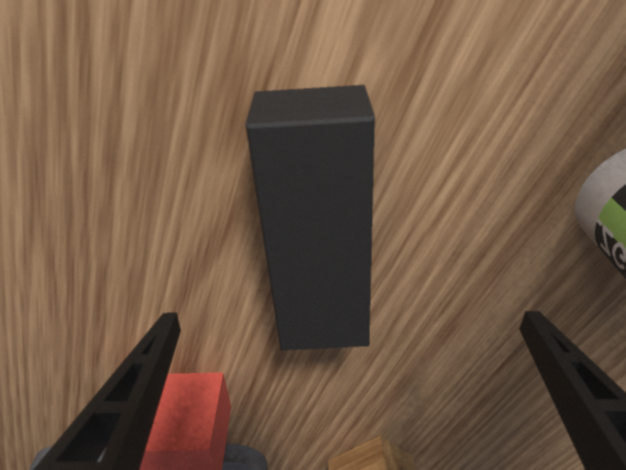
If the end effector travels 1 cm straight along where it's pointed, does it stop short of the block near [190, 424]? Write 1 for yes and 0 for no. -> 1
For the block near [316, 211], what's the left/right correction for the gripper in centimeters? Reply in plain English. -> Roughly 1.0 cm to the left for the block near [316, 211].
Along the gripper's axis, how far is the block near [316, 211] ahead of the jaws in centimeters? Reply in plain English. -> 2.6 cm from the fingertips.
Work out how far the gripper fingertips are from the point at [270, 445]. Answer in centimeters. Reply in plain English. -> Estimated at 18.2 cm.
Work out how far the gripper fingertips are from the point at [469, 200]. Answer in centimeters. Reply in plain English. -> My estimate: 7.5 cm.
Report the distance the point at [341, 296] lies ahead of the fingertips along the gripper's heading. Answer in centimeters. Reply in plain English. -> 2.7 cm more.
